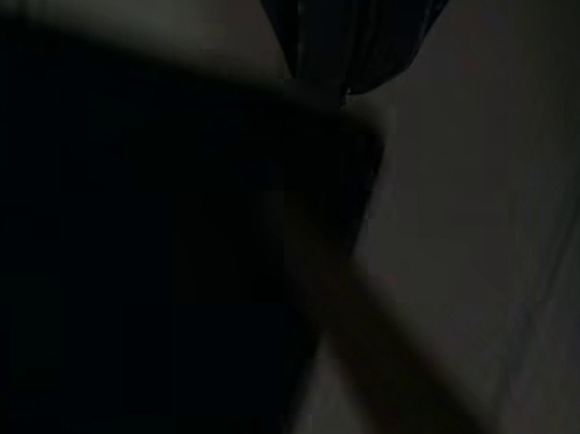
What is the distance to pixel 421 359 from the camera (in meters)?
0.360

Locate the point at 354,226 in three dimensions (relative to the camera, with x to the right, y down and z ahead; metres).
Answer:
(0.064, 0.009, 0.698)

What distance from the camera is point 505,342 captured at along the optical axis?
731 mm

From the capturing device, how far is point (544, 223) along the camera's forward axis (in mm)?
705

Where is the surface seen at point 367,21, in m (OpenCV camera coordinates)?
(0.009, -0.023, 0.082)

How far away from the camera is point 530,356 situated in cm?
73.6

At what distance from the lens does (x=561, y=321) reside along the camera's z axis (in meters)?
0.730

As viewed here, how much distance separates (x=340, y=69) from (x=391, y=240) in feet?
2.037

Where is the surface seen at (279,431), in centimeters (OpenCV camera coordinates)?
(-1.1, 22.6, 75.1)

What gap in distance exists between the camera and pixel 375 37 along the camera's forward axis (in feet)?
0.276

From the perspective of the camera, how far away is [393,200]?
69.3 cm

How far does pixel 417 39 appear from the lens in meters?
0.086

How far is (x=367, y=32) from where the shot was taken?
8.3 centimetres
